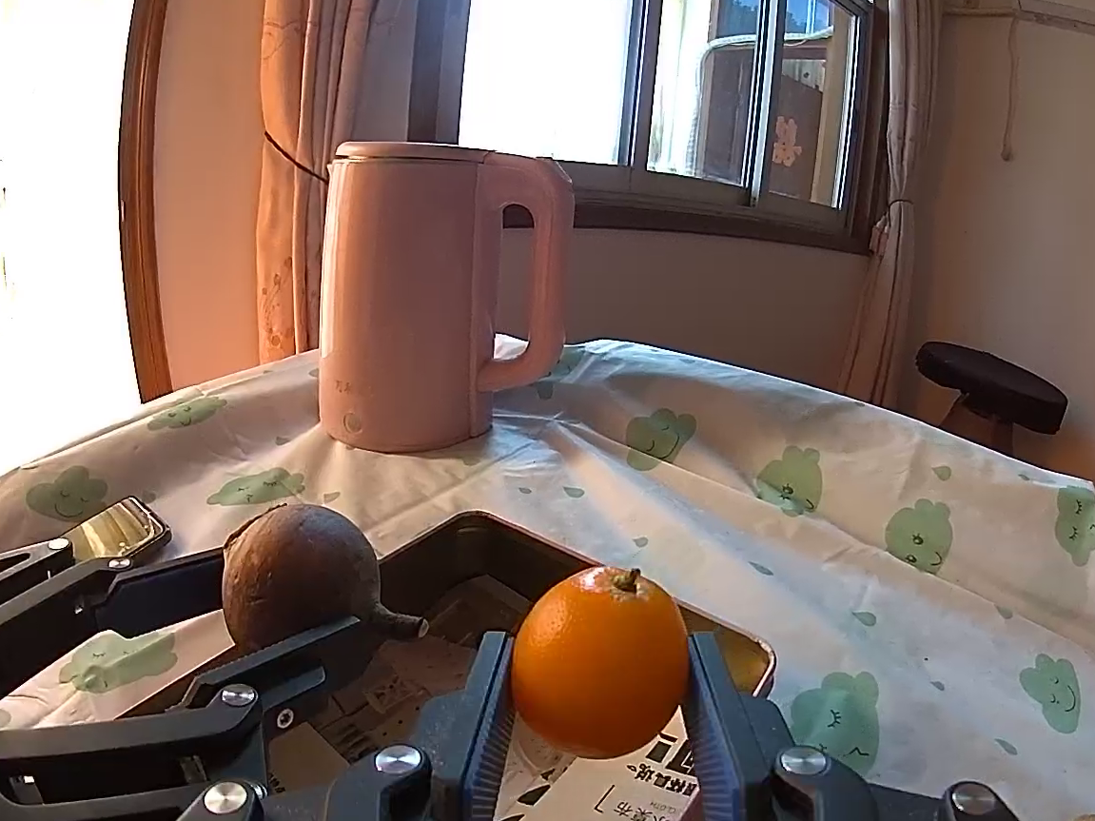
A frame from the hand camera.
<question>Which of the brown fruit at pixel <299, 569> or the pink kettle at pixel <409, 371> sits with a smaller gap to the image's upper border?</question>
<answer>The pink kettle</answer>
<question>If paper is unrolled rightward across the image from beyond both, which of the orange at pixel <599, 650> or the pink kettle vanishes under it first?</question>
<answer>The pink kettle</answer>
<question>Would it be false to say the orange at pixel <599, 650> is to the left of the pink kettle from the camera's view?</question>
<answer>Yes</answer>
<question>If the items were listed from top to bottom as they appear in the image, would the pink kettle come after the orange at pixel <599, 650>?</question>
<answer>No</answer>
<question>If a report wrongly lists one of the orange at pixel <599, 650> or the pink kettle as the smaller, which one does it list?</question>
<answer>The pink kettle</answer>
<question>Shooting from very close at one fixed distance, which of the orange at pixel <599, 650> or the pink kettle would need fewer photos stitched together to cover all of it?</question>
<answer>The orange</answer>
